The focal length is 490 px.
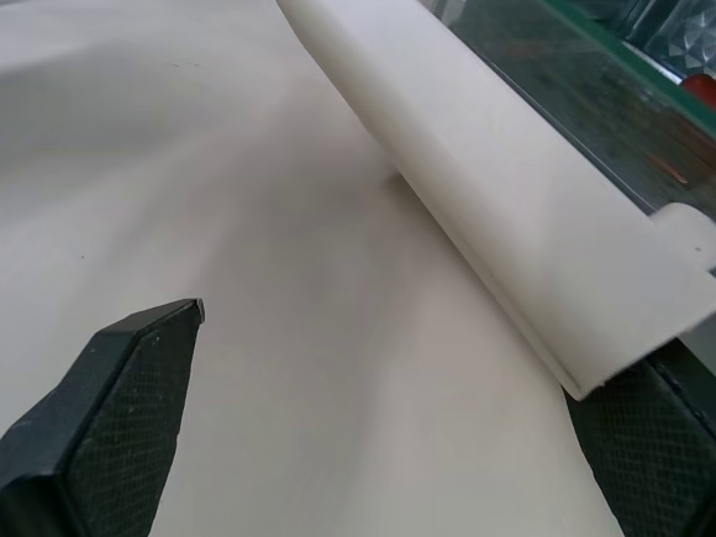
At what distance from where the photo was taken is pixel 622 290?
7.1 cm

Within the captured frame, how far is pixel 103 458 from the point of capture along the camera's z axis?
61mm

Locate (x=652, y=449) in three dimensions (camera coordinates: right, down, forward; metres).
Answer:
(0.040, 0.025, 0.066)

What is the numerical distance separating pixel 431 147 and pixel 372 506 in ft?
0.362

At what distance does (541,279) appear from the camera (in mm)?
76

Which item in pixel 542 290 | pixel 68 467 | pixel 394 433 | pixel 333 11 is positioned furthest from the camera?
pixel 394 433

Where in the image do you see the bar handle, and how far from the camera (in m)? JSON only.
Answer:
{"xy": [494, 185], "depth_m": 0.085}

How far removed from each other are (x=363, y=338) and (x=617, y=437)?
0.386 ft

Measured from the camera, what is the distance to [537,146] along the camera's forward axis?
0.287ft

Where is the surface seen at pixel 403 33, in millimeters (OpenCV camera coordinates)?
(10, -53, 110)

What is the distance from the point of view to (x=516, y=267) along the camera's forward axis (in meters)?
0.079

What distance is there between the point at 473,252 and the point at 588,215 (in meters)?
0.020

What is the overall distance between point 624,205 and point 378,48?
0.063 m

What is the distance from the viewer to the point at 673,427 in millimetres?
63

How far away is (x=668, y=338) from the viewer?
69 mm

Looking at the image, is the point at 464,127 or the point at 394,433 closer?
the point at 464,127

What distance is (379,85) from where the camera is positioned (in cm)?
10.5

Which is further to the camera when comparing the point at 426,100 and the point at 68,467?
the point at 426,100
